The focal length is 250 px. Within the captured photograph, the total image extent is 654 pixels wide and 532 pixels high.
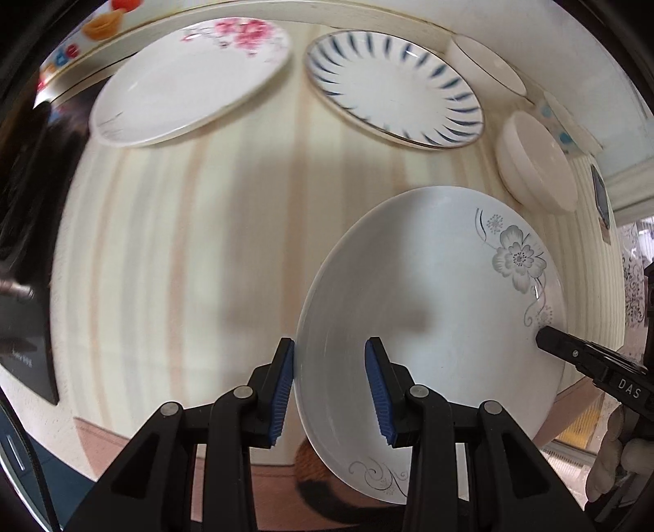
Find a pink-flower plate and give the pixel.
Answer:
(188, 78)

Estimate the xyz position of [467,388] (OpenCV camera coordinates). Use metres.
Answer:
(0.097, 0.077, 0.145)

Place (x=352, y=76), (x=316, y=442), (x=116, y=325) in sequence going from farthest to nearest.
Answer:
(x=352, y=76) → (x=116, y=325) → (x=316, y=442)

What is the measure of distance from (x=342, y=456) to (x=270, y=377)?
6.9 centimetres

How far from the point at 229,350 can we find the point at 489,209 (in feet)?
0.64

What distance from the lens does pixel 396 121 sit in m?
0.19

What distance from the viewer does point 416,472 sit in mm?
45

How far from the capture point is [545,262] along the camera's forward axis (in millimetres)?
138

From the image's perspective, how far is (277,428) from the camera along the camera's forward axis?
7.0 centimetres

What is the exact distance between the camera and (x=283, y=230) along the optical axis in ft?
0.54

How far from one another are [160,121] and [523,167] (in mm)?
337

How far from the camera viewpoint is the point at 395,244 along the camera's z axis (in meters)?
0.14

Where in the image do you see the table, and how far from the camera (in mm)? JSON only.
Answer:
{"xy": [184, 266], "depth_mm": 151}

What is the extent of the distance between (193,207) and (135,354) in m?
0.12

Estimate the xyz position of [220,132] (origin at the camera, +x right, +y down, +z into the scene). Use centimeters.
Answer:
(-8.8, -11.8, 16.5)

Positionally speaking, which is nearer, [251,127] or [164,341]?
[164,341]

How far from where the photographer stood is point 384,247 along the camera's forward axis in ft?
0.43

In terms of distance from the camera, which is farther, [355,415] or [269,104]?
[269,104]

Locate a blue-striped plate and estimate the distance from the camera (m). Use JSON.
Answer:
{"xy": [392, 85], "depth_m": 0.198}

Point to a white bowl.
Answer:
[535, 164]

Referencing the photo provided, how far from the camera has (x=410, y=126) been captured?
0.633 ft
